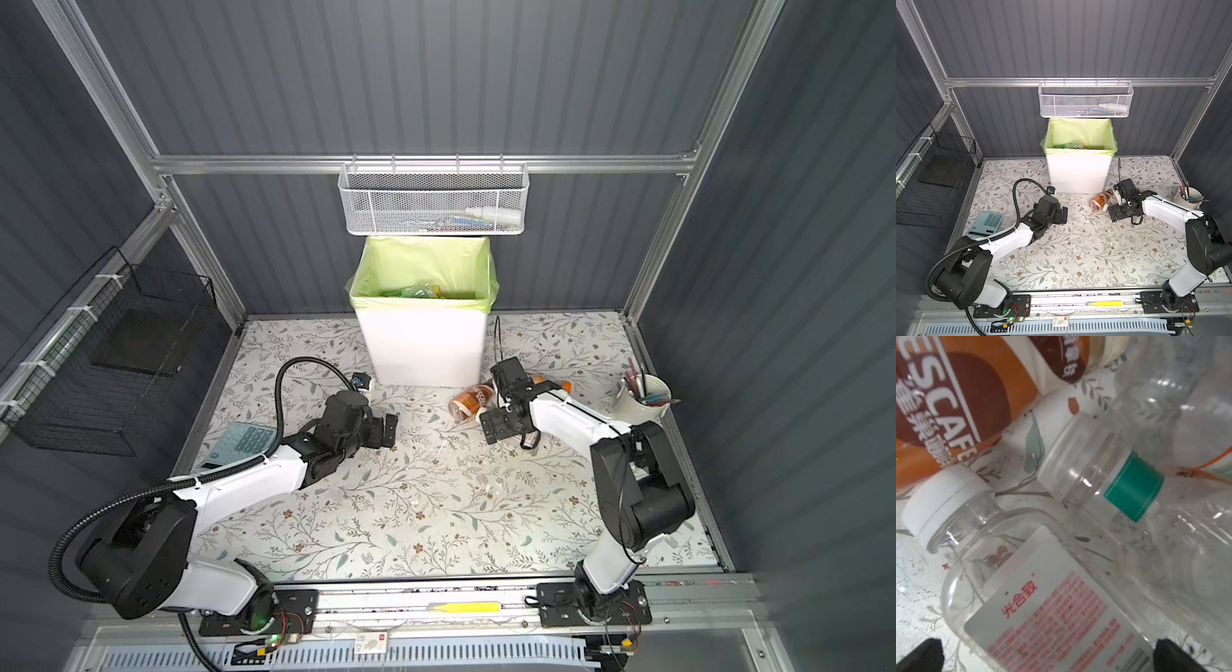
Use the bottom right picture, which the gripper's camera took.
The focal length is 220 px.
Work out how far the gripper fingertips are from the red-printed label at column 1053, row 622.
1.6 centimeters

